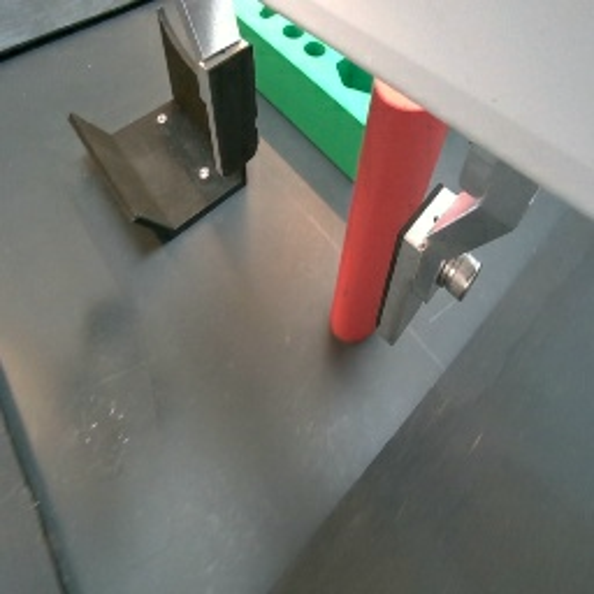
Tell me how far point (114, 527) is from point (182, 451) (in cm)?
4.9

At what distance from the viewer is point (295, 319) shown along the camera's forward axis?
28.0 cm

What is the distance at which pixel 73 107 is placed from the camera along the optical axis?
1.236 ft

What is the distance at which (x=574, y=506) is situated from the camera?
5.85 inches

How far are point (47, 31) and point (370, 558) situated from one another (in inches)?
20.59

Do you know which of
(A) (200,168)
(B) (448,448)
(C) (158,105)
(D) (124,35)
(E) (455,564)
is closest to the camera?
(E) (455,564)

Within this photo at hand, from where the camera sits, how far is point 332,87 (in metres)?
0.324

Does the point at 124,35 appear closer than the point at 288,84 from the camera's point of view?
No

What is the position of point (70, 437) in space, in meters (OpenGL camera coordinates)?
(-0.144, -0.069, -0.236)

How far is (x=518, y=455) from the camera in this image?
7.02 inches

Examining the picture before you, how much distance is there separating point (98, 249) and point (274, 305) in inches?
6.02

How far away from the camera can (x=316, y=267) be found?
0.301m

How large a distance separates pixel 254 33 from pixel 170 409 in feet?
0.939

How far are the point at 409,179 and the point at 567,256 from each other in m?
0.193

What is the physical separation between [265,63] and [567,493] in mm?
355

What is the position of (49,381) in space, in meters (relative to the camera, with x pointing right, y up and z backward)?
(-0.168, -0.045, -0.251)

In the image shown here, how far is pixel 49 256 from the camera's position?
0.296m

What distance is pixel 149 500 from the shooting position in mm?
222

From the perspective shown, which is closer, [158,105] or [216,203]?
[216,203]

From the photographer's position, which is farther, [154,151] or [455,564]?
[154,151]

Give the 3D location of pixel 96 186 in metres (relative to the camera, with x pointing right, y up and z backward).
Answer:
(-0.178, 0.076, -0.331)

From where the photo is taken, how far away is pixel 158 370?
0.847 ft

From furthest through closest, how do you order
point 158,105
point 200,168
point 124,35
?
1. point 124,35
2. point 158,105
3. point 200,168
